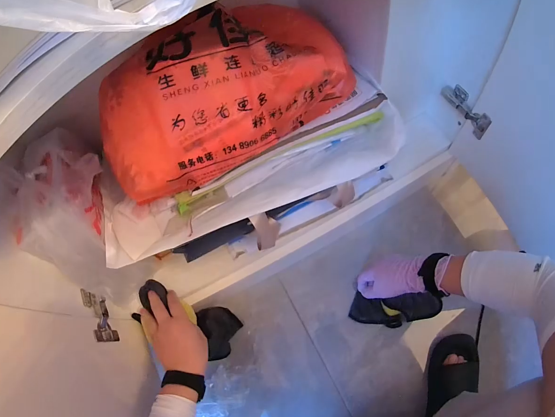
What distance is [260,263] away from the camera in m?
0.513

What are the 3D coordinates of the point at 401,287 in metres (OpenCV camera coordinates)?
(0.199, 0.120, 0.415)

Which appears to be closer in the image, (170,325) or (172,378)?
(172,378)

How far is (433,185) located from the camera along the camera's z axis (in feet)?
2.371

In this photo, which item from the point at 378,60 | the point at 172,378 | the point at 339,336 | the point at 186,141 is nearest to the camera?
the point at 186,141

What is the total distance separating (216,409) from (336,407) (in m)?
0.244

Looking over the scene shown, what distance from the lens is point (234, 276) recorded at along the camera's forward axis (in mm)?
503

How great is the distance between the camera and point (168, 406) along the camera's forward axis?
0.910 feet

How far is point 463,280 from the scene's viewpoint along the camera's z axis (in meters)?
0.310

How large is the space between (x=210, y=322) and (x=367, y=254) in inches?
13.40

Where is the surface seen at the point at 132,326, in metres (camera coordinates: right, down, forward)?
(-0.263, 0.215, 0.447)

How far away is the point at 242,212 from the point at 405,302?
1.177 ft

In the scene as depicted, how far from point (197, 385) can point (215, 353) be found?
0.162 meters

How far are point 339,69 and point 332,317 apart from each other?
44.5 cm

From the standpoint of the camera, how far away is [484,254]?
0.301m

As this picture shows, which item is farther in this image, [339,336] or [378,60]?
[339,336]

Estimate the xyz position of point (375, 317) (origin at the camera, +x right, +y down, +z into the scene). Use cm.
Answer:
(19.9, 20.9, 51.9)

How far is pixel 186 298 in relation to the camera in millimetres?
495

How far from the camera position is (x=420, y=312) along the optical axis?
0.505 m

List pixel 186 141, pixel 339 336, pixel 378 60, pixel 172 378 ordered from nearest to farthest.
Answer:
1. pixel 186 141
2. pixel 172 378
3. pixel 378 60
4. pixel 339 336

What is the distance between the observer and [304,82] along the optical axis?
0.299 meters

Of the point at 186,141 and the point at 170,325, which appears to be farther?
the point at 170,325

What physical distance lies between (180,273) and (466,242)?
25.09 inches
